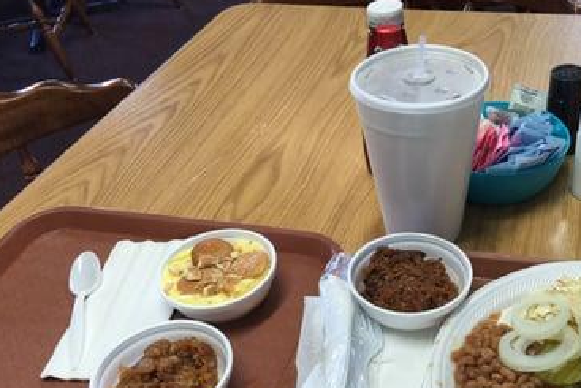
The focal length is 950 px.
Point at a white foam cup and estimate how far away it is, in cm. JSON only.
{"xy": [421, 132], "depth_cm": 74.0}
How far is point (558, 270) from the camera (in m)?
0.787
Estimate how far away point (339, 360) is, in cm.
71.8
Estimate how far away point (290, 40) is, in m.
1.232
